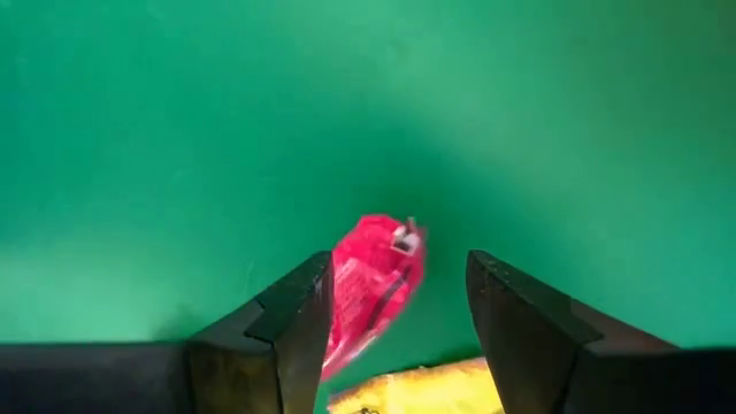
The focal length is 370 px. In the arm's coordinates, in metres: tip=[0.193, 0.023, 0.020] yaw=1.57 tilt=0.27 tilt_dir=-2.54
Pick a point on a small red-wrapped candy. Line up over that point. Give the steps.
Small red-wrapped candy: at (374, 282)
Where the gripper would land: (406, 250)
Error right in the picture ≈ -0.010 m
Error up in the picture ≈ -0.010 m
Picture right, in the arm's axes = (cos(yaw), sin(yaw)) = (cos(1.57), sin(1.57)) = (0.001, 1.000)
Picture up, in the arm's axes = (-sin(yaw), cos(yaw)) = (-1.000, 0.001)
Move = error right × picture right + error up × picture up = -0.010 × (0.001, 1.000) + (-0.010) × (-1.000, 0.001) = (0.010, -0.010) m
Goal = tip + move = (0.193, 0.023) + (0.010, -0.010) = (0.203, 0.013) m
Length of the move = √(0.010² + (-0.010)²) = 0.014 m
Lined up before moving (within 0.02 m)? 0.014 < 0.02, so yes
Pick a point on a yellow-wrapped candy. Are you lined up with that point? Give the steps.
Yellow-wrapped candy: at (420, 389)
Where the gripper would land: (406, 250)
Error right in the picture ≈ 0.006 m
Error up in the picture ≈ -0.054 m
Picture right, in the arm's axes = (cos(yaw), sin(yaw)) = (cos(1.57), sin(1.57)) = (0.001, 1.000)
Picture up, in the arm's axes = (-sin(yaw), cos(yaw)) = (-1.000, 0.001)
Move = error right × picture right + error up × picture up = 0.006 × (0.001, 1.000) + (-0.054) × (-1.000, 0.001) = (0.054, 0.006) m
Goal = tip + move = (0.193, 0.023) + (0.054, 0.006) = (0.247, 0.029) m
Length of the move = √(0.054² + 0.006²) = 0.054 m
Lined up (within 0.02 m)? 0.054 ≥ 0.02, so no
